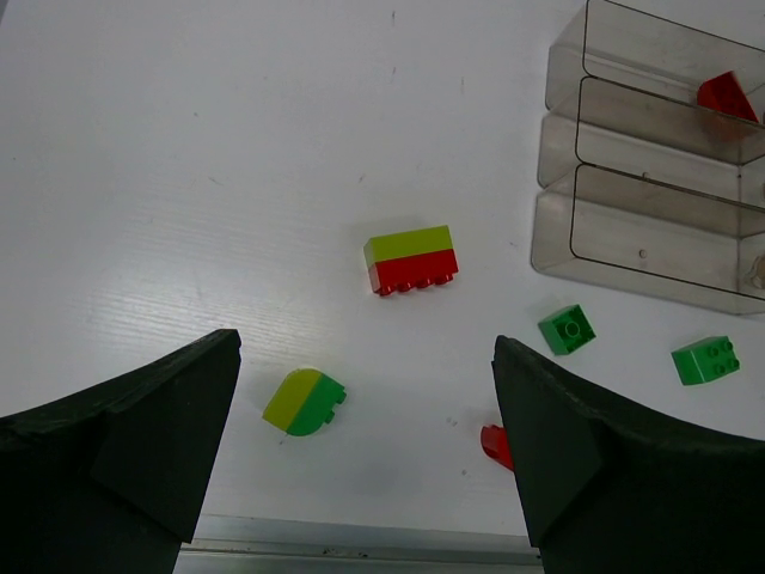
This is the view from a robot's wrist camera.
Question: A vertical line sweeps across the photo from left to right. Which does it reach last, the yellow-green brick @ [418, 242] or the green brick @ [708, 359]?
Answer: The green brick

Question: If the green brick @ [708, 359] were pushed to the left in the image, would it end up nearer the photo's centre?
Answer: Yes

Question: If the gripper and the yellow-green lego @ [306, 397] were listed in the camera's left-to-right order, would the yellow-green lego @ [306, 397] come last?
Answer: No

